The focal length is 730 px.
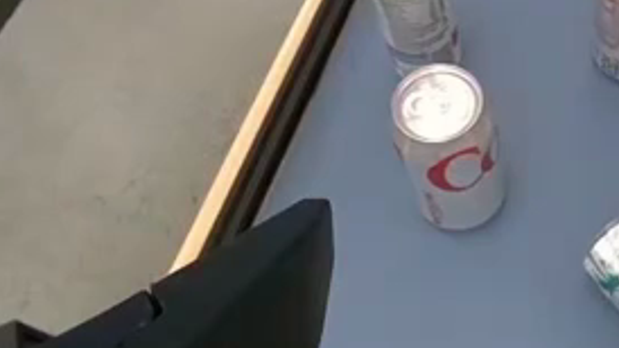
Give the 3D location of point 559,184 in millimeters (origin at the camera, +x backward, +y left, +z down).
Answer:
(-526, -186, 9)

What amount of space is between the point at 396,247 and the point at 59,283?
43.53 inches

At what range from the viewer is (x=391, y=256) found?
0.530 m

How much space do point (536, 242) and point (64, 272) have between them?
3.876ft

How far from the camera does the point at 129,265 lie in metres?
1.485

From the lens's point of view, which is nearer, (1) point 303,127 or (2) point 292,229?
(2) point 292,229

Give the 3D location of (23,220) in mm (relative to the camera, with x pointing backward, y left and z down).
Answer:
(-1596, 546, 85)

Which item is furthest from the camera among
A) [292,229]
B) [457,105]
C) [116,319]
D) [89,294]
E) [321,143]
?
[89,294]

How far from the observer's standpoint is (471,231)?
52.4 cm

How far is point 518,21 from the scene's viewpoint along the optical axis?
0.600m

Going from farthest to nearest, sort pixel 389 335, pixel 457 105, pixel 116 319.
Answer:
pixel 389 335 → pixel 457 105 → pixel 116 319

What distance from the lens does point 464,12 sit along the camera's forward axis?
0.615 meters

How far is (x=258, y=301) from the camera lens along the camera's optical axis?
8.2 centimetres

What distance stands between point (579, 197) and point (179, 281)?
48.3 centimetres

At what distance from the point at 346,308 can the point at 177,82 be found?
1.233m

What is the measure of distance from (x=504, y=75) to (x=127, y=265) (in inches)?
41.67

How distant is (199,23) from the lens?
175.0 centimetres

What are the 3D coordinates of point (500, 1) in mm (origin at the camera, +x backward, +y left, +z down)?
(-613, -166, -150)

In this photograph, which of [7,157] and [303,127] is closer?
[303,127]

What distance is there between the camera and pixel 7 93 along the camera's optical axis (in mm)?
1769

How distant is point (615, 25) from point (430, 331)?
0.820 ft

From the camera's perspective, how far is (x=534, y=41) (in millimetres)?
587

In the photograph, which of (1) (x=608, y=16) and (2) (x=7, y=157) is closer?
(1) (x=608, y=16)
